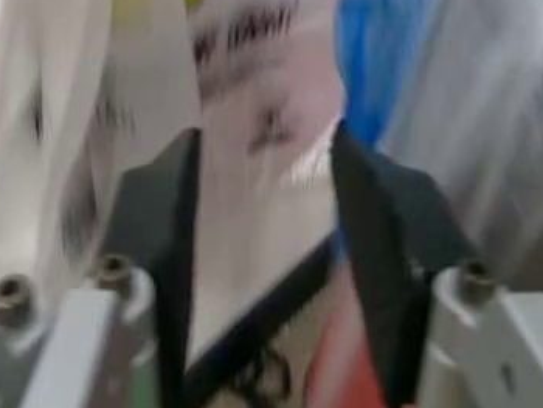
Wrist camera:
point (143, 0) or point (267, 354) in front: point (143, 0)
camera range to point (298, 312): 620 millimeters
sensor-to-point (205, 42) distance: 378 millimeters
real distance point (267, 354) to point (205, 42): 302 millimeters
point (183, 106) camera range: 292 millimeters
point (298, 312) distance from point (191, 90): 373 millimeters
